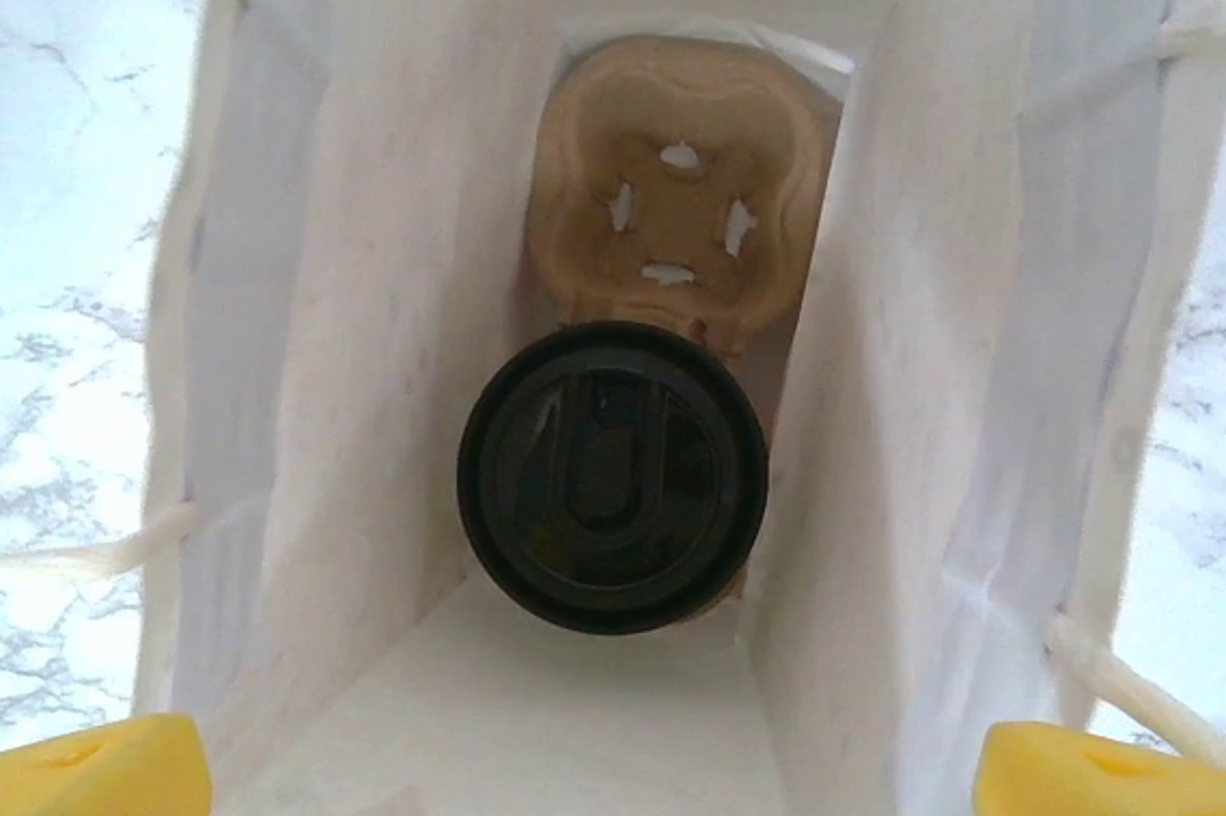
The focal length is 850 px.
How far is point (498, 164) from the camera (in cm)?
27.9
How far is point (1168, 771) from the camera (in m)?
0.076
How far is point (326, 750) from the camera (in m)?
0.177
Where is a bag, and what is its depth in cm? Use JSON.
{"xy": [444, 769], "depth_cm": 18.0}
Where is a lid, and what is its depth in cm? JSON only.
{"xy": [613, 468], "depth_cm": 22.8}
